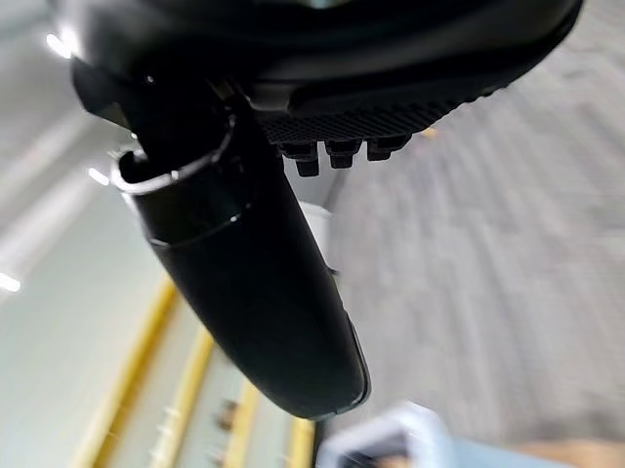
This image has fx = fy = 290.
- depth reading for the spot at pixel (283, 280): 6.7 cm.
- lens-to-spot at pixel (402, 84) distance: 5.7 cm.
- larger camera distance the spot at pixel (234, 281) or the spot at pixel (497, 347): The spot at pixel (497, 347).
